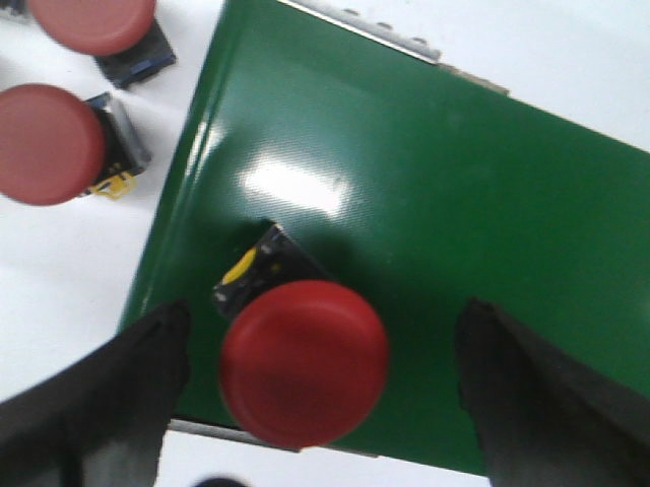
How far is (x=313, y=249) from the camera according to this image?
0.607ft

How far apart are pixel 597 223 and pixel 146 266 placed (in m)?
0.18

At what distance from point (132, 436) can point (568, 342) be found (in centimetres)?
18.5

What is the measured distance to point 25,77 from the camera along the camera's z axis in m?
0.22

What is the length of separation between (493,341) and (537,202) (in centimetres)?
11.3

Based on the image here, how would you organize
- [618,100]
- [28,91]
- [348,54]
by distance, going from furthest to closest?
[618,100], [348,54], [28,91]

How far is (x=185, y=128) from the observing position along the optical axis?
17.5cm

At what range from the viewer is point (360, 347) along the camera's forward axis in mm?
129

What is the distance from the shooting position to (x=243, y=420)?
126 mm

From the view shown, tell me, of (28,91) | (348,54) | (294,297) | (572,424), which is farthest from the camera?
(348,54)

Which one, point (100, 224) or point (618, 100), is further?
point (618, 100)

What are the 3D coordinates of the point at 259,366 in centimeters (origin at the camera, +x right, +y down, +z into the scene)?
(-1.7, 3.6, 12.4)

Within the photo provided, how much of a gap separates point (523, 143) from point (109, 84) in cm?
17.8

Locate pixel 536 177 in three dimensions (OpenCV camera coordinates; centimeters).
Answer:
(8.4, -1.8, 19.9)

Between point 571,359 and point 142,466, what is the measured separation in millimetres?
81

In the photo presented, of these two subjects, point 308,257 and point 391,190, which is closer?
point 308,257

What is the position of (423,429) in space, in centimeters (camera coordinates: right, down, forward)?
(4.0, 8.5, 20.4)

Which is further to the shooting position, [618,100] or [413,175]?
[618,100]

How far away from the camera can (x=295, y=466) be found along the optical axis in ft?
0.89

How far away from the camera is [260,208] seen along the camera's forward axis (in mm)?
179

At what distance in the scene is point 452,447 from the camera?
0.21m

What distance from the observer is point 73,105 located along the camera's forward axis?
6.15 inches

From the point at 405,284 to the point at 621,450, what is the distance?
0.13m
